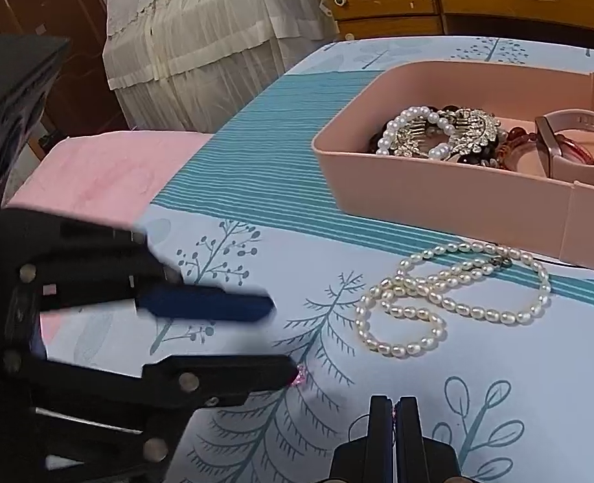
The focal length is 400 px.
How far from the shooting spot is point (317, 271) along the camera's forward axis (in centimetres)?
21.6

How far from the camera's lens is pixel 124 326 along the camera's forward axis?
256 mm

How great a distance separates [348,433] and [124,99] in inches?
87.03

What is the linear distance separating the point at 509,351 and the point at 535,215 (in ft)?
0.205

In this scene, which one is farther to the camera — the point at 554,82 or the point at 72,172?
the point at 72,172

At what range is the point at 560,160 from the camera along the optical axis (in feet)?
0.562

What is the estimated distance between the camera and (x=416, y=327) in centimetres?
16.9

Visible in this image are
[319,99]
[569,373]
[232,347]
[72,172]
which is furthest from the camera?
[72,172]

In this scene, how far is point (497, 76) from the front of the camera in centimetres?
23.4

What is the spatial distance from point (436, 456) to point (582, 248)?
0.422 ft

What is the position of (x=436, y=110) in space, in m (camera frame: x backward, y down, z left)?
(-0.265, -0.098, -0.095)

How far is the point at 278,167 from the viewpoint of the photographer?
0.310 m

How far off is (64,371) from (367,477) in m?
0.091

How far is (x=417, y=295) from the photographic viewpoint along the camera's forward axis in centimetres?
18.0

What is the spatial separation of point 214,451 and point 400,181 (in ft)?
0.520

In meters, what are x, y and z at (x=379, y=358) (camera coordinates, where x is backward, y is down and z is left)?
(-0.166, 0.051, -0.035)

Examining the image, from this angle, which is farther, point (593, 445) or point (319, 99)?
point (319, 99)

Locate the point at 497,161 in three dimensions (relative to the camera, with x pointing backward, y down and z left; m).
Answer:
(-0.211, -0.051, -0.115)

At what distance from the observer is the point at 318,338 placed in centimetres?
18.6

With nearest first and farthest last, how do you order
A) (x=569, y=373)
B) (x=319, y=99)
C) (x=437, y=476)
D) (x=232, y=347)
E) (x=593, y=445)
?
(x=437, y=476) < (x=593, y=445) < (x=569, y=373) < (x=232, y=347) < (x=319, y=99)

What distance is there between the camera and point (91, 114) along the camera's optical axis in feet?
8.498

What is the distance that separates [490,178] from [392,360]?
0.091m

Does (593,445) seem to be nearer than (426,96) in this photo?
Yes
